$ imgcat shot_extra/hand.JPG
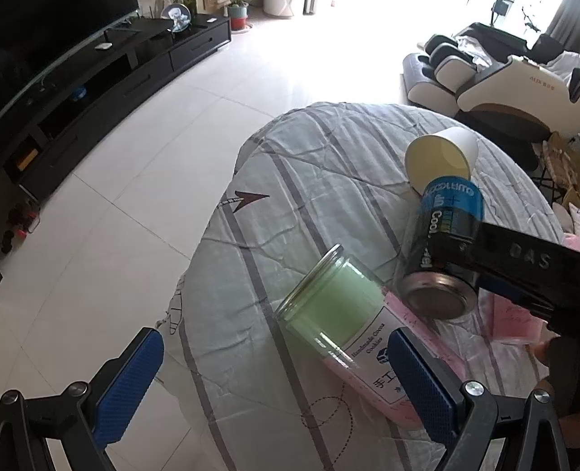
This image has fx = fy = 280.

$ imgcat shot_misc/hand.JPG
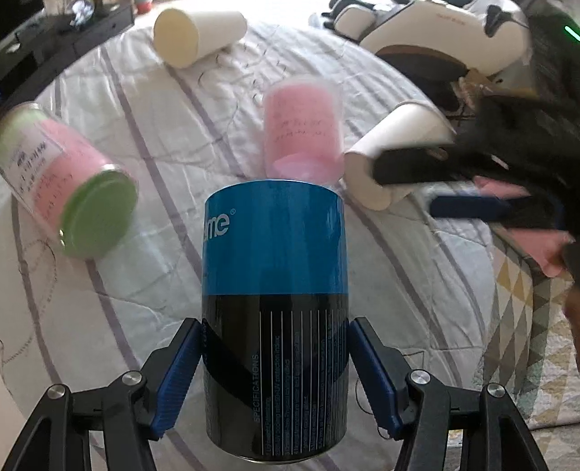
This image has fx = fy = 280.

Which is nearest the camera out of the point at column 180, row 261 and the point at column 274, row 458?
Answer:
the point at column 274, row 458
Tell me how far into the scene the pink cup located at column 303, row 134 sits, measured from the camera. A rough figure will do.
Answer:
0.17 m
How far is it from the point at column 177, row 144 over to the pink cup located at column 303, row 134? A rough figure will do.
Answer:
0.10 m
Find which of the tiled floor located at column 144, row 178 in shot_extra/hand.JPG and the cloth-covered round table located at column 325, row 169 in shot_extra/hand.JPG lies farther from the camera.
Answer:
the tiled floor
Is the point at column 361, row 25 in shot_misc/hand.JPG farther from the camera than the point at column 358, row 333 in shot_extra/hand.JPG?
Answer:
yes
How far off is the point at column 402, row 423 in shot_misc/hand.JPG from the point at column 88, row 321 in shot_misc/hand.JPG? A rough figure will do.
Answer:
0.18 m
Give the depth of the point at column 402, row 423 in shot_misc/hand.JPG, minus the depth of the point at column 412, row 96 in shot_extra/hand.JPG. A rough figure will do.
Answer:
-1.36 m
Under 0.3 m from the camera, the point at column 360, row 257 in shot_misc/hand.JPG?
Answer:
yes
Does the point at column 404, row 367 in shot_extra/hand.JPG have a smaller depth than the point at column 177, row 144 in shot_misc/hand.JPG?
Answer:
yes
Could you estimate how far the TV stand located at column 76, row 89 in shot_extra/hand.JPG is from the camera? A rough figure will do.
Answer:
0.82 m
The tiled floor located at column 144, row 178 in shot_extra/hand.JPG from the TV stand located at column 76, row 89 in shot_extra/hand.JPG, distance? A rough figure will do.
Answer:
0.56 m
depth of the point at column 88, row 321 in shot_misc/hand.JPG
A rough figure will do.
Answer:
0.14 m
